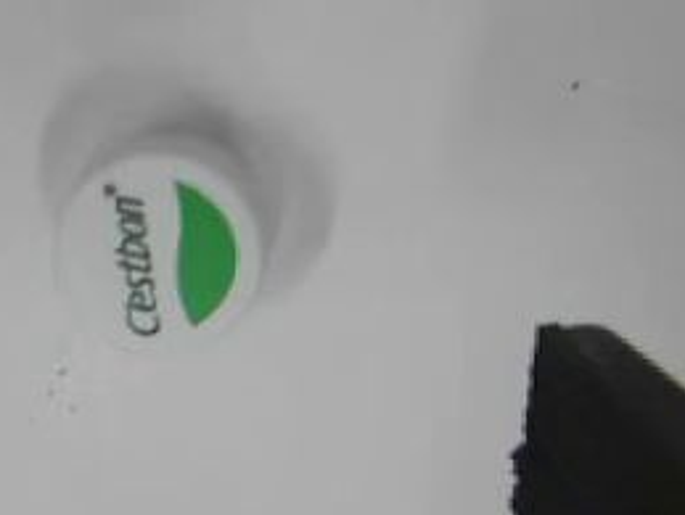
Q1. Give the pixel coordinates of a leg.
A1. I can't find the leg in this picture.

Q2. What's the distance between the cap near 160,252 and the surface at 474,392? Report lengths in mm.
A2. 52 millimeters.

